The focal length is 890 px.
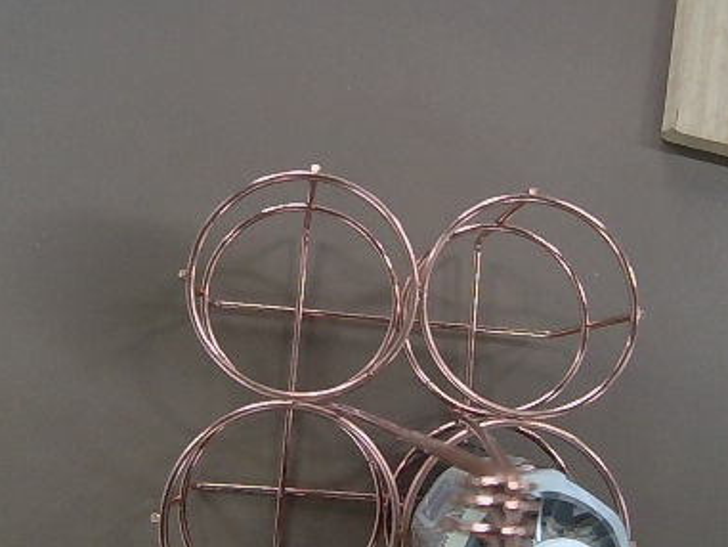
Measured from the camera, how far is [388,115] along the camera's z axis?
18.62 inches

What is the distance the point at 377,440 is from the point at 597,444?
114 mm

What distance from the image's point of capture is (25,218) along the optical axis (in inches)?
17.25

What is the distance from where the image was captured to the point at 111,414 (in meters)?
0.43

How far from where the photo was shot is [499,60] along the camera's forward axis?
0.49 m

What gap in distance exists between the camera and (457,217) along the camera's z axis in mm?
467

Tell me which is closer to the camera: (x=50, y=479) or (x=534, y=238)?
(x=50, y=479)

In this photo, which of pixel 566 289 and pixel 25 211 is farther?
pixel 566 289

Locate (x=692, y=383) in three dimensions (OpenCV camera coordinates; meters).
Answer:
(0.174, 0.058, 0.467)

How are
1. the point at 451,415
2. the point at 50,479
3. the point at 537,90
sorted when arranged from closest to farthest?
the point at 50,479
the point at 451,415
the point at 537,90

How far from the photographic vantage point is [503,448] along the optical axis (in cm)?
44.7

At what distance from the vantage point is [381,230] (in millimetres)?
461

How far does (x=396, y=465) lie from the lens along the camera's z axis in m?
0.44

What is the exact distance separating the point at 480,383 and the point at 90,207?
0.21 metres

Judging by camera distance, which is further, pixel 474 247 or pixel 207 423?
pixel 474 247

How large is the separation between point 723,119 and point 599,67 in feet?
0.24

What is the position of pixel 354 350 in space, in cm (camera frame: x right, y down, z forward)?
(-0.5, 3.9, 44.7)

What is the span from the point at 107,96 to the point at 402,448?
232 mm

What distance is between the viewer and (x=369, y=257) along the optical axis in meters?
0.46

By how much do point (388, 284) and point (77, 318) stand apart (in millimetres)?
154

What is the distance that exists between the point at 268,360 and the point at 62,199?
12.9 centimetres

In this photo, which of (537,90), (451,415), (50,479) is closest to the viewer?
(50,479)

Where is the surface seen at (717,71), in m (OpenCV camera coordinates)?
(0.195, -0.111, 0.487)
